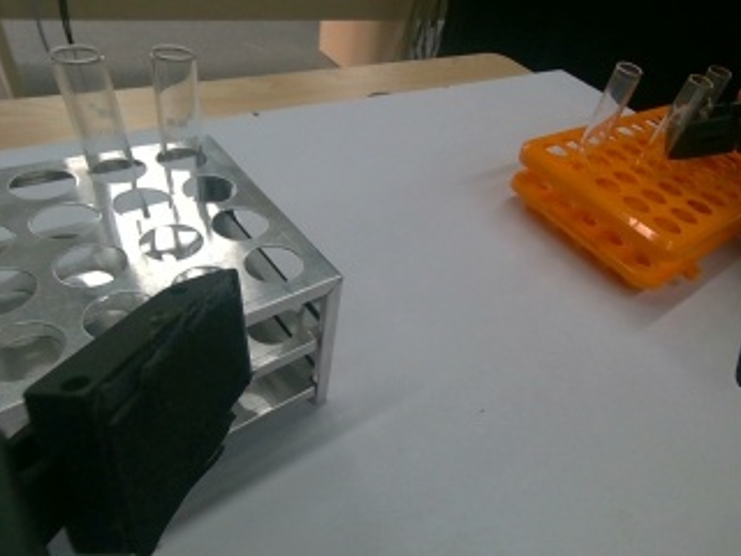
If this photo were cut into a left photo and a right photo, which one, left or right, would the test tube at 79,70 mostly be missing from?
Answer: Right.
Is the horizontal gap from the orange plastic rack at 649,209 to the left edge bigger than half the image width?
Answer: Yes.
